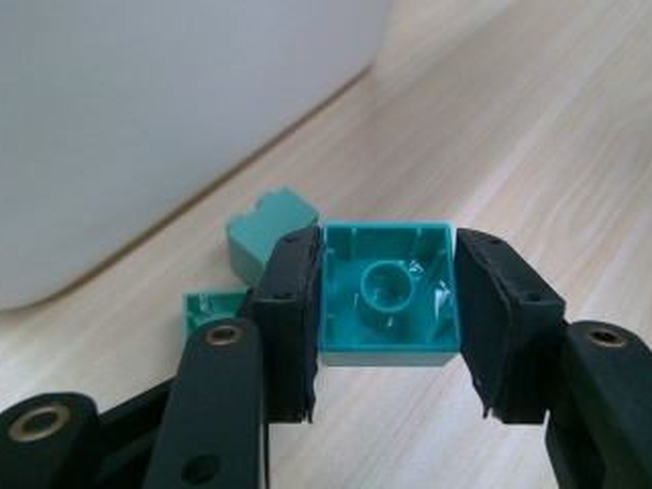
How far does the camera sit from the teal brick located at (386,296)? Round it.

11 centimetres

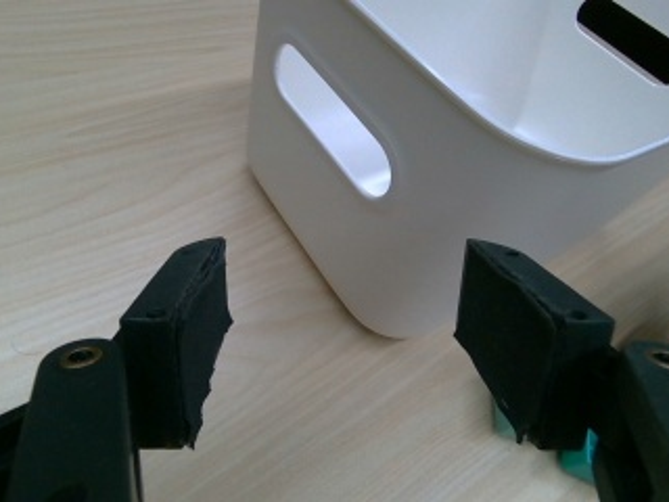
How far does the camera sit from the point at (394,421)? Round it.

23 centimetres

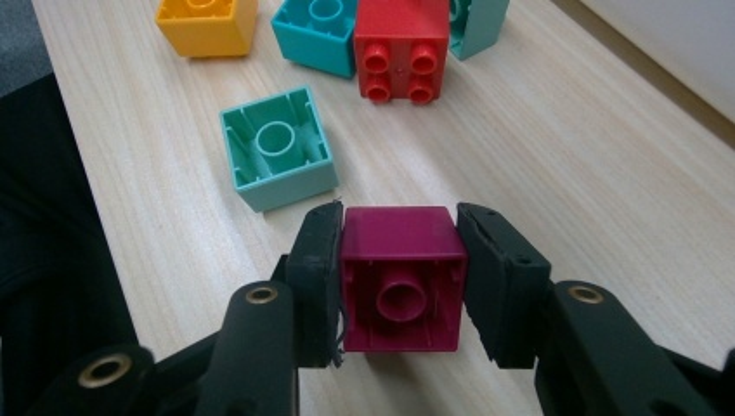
How far does the camera sit from the magenta block located at (399,279)? Round it.

9 centimetres

